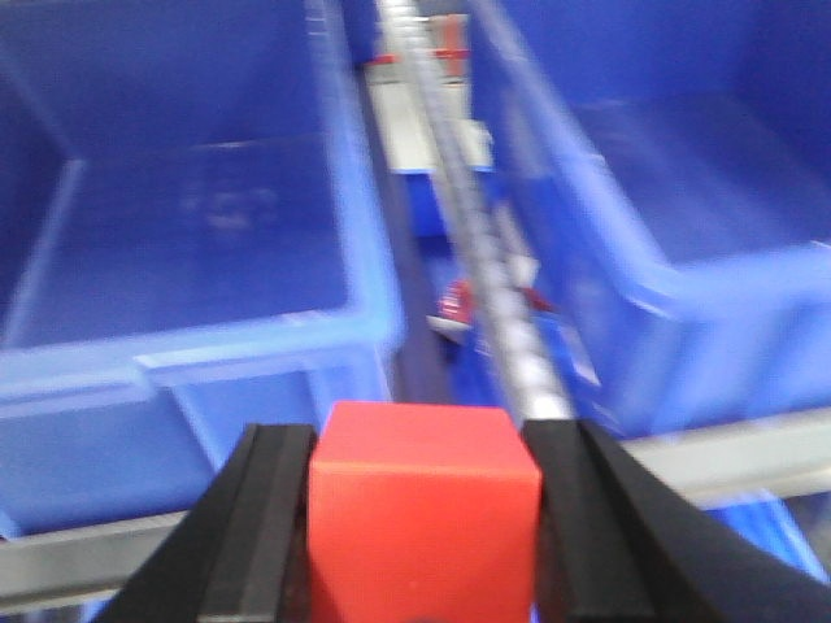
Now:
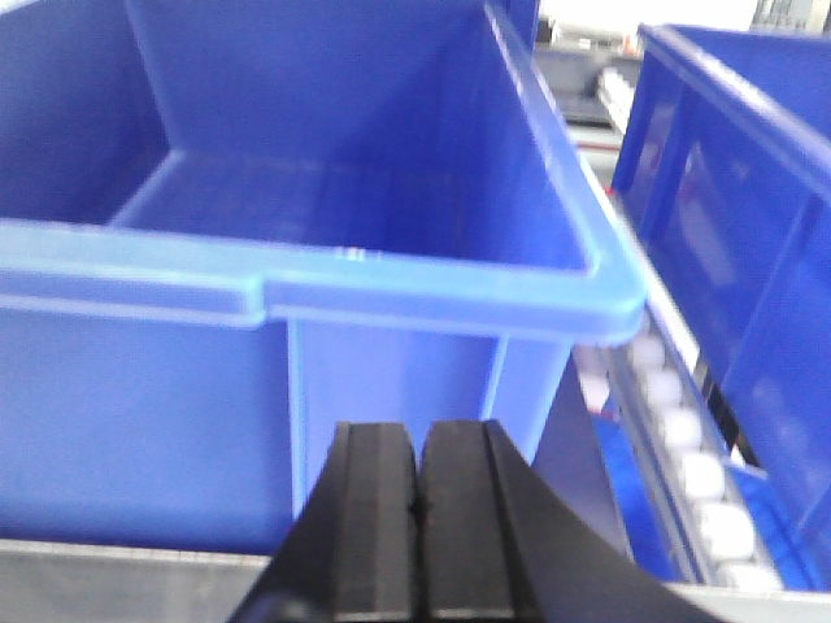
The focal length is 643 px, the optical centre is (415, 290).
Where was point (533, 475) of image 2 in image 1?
on the gripper
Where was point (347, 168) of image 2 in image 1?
[231, 145]
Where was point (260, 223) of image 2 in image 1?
[163, 223]
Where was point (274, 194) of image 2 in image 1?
[170, 188]
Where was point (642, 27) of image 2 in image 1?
out of view
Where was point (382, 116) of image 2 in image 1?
[249, 95]
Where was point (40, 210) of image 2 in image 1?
out of view
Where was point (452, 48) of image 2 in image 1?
[295, 27]
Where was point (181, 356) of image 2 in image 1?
[106, 411]
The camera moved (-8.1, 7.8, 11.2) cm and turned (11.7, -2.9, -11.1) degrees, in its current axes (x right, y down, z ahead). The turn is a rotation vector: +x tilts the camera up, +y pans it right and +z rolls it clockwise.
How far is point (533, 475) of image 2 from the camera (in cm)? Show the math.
Same point in image 1: it moves with the camera, so can't triangulate
Estimated depth ≈ 9.4 cm
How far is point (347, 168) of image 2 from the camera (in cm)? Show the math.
Same point in image 1: (231, 145)
Lens distortion: small
With the camera's turn undone = (231, 145) rotated by (-11.7, 2.9, 11.1) degrees = (288, 251)
Parallax in y = 251 - 168 = 83 px
Pixels from centre = 251 - 290 = -39 px
Depth = (focal length · move down - pixels from centre · move ahead) / parallax = (643 · 7.8 - (-39) · 11.2) / 83 = (5015.4 - (-436.8)) / 83 = 5452.2 / 83 = 65.7 cm
